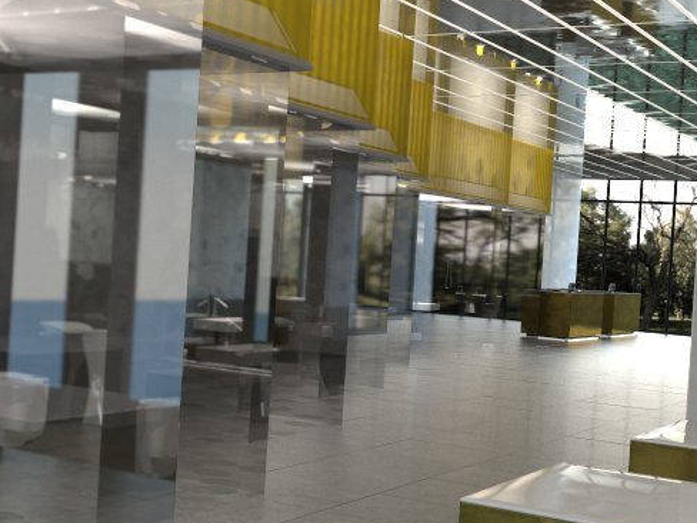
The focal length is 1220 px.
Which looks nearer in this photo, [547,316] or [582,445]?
[582,445]

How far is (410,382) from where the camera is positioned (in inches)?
899

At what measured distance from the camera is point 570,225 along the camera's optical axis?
50735 mm

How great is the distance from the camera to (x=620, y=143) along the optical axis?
3729 cm

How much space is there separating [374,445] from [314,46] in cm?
476

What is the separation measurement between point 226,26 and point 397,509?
448 cm

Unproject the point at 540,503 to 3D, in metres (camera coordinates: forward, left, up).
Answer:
(5.74, -0.81, -1.07)

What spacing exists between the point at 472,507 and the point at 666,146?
3325 centimetres

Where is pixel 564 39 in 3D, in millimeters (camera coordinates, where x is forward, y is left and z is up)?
(20806, -3356, 3569)

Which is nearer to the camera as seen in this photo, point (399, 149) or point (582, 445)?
point (582, 445)

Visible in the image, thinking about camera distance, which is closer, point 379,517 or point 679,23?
point 379,517

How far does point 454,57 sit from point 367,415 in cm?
814

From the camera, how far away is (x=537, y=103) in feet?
95.1

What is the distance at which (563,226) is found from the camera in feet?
164

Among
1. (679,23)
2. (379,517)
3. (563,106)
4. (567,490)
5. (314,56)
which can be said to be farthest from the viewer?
(563,106)

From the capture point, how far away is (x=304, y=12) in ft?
36.4

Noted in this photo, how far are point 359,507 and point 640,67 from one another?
14.6 metres

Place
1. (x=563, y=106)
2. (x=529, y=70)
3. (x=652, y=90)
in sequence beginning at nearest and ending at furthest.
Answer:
(x=529, y=70) → (x=652, y=90) → (x=563, y=106)

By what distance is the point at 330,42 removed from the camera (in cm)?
1508

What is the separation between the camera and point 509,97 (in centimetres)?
2843

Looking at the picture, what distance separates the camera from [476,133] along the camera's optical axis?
110ft

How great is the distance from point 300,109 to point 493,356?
17.6 metres

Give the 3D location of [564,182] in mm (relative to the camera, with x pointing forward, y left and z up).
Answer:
(49739, -7994, 3047)
